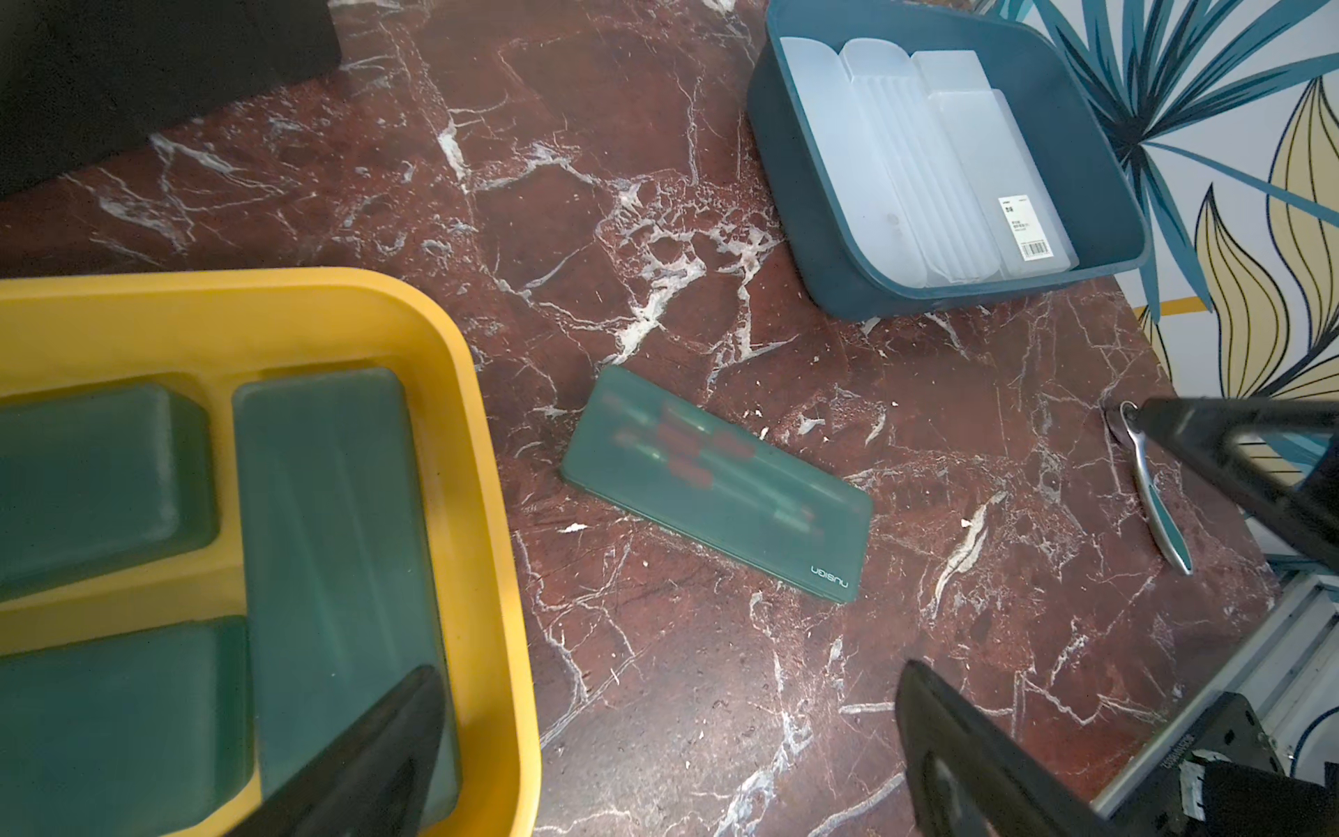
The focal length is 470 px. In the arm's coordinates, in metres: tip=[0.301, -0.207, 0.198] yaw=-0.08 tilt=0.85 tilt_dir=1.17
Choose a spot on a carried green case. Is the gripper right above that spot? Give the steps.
Carried green case: at (671, 463)
Where the gripper would land: (557, 619)
Gap right in the image ≈ 0.059 m
Gap up in the image ≈ 0.082 m
Image right, in the arm's axes = (cos(yaw), sin(yaw)) = (cos(-0.08), sin(-0.08)) = (0.997, -0.080)
Image up, in the arm's axes = (-sin(yaw), cos(yaw)) = (0.080, 0.997)
Move = gap right × image right + gap up × image up = 0.059 × (0.997, -0.080) + 0.082 × (0.080, 0.997) = (0.065, 0.077) m
New position = tip + move = (0.301, -0.207) + (0.065, 0.077) = (0.366, -0.130) m
Distance to move = √(0.065² + 0.077²) = 0.101 m
Lined up (within 0.02 m)? 0.101 ≥ 0.02, so no
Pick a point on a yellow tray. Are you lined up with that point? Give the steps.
Yellow tray: at (202, 333)
Where the gripper would land: (557, 619)
Gap right in the image ≈ -0.165 m
Gap up in the image ≈ 0.114 m
Image right, in the arm's axes = (cos(yaw), sin(yaw)) = (cos(-0.08), sin(-0.08)) = (0.997, -0.080)
Image up, in the arm's axes = (-sin(yaw), cos(yaw)) = (0.080, 0.997)
Move = gap right × image right + gap up × image up = -0.165 × (0.997, -0.080) + 0.114 × (0.080, 0.997) = (-0.155, 0.127) m
New position = tip + move = (0.301, -0.207) + (-0.155, 0.127) = (0.146, -0.080) m
Distance to move = √((-0.155)² + 0.127²) = 0.200 m
Lined up (within 0.02 m)? 0.200 ≥ 0.02, so no
